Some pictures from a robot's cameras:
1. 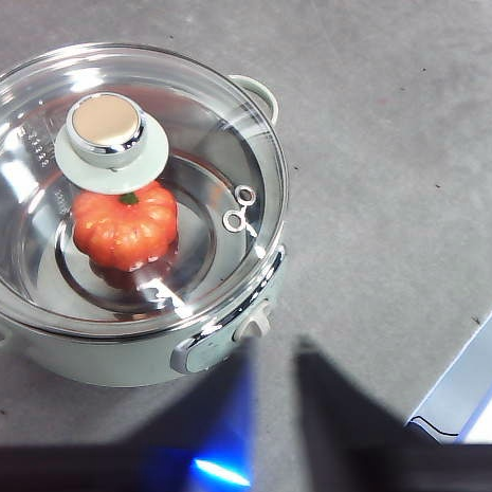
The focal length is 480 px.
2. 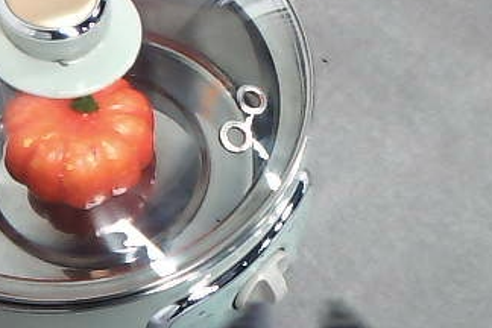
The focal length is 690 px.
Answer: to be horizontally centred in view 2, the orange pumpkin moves right.
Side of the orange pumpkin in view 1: left.
